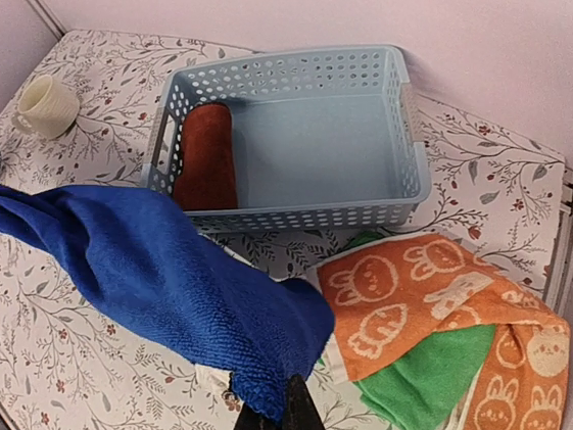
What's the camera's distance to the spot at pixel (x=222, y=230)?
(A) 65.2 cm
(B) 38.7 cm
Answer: B
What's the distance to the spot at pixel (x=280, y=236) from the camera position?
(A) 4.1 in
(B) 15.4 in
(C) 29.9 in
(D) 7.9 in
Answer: B
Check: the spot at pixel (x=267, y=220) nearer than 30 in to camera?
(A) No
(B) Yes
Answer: B
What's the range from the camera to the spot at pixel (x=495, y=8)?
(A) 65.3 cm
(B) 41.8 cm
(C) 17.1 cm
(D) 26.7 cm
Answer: D
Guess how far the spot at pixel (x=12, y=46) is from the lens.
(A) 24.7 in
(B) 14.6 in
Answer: A
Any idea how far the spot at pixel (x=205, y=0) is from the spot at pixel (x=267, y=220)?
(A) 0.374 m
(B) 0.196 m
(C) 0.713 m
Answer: A
